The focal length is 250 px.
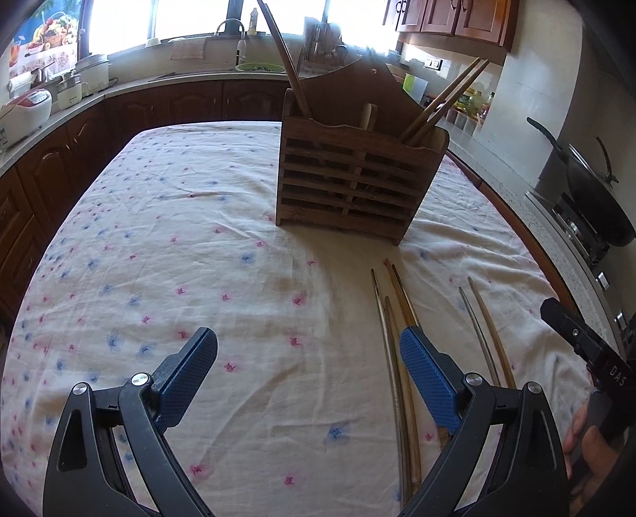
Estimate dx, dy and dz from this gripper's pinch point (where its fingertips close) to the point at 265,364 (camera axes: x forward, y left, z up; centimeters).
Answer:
(2.6, 2.7, -3.6)

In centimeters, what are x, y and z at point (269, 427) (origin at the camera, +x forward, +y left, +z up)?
(12.8, 2.3, -10.4)

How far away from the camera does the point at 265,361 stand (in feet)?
0.519

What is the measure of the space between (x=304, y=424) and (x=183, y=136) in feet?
1.654

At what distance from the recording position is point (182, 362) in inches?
3.09

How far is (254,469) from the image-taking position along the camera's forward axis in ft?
0.349

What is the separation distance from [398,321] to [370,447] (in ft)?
0.356

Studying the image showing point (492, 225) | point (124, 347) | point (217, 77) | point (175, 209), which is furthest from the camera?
point (217, 77)

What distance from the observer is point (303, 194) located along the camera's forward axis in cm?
22.8

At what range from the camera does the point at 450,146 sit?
546 millimetres

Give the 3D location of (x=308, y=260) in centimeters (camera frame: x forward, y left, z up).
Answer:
(22.8, -0.2, 0.1)

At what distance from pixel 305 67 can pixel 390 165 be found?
5.023 feet

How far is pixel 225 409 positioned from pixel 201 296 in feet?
0.300

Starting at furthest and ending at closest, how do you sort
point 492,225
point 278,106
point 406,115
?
point 278,106 → point 492,225 → point 406,115

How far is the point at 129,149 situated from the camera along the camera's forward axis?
349 millimetres

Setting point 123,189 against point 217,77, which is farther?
point 217,77

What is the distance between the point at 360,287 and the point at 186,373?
0.552ft

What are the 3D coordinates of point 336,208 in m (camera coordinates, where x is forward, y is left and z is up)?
(0.243, -0.030, 0.053)

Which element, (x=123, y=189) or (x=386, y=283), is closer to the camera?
(x=386, y=283)

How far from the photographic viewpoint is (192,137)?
0.397 metres

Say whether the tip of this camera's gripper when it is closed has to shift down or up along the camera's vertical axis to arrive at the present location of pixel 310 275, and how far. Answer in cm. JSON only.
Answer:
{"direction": "up", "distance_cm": 2.2}

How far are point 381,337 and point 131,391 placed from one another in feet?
0.574

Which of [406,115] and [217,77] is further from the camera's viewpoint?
[217,77]

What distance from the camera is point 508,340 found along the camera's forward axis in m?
0.194

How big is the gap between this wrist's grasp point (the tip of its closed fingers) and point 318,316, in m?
0.061

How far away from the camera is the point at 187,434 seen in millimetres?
112

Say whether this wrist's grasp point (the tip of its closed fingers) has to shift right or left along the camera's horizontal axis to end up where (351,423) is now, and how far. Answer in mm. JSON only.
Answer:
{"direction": "right", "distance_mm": 31}
